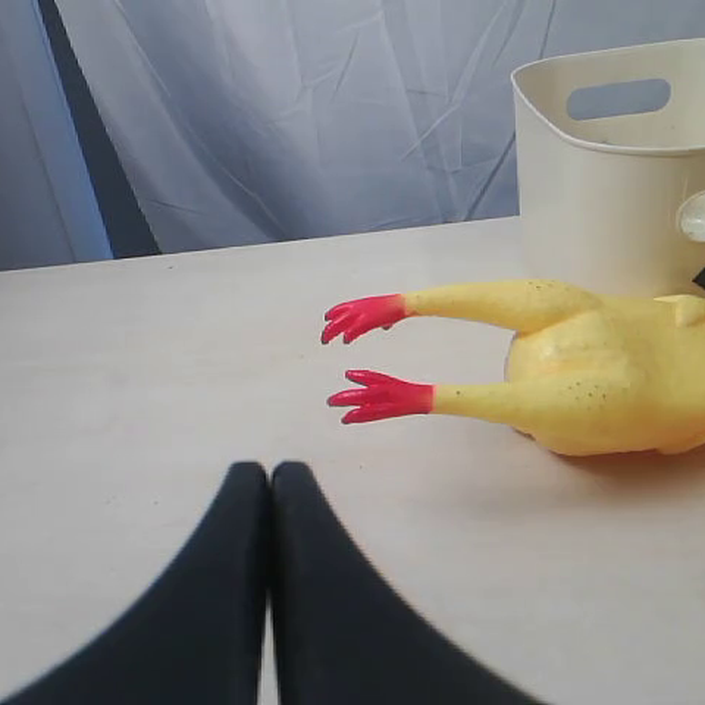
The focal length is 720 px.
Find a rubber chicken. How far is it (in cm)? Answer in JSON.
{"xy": [589, 385], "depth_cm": 33.5}
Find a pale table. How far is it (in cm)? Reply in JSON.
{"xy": [91, 428], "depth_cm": 48.0}
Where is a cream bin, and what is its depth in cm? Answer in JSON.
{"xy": [595, 190], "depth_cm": 39.1}
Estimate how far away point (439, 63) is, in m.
0.746
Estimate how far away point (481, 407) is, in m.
0.328
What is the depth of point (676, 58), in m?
0.554
